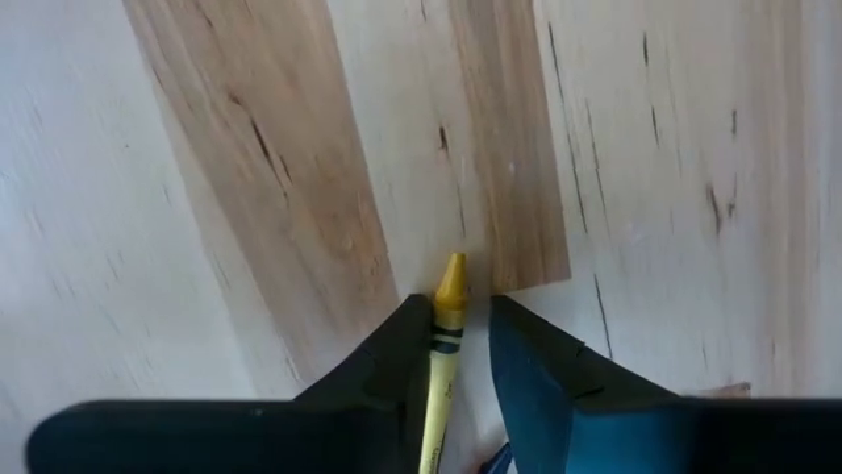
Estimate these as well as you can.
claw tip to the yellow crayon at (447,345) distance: 0.010 metres.
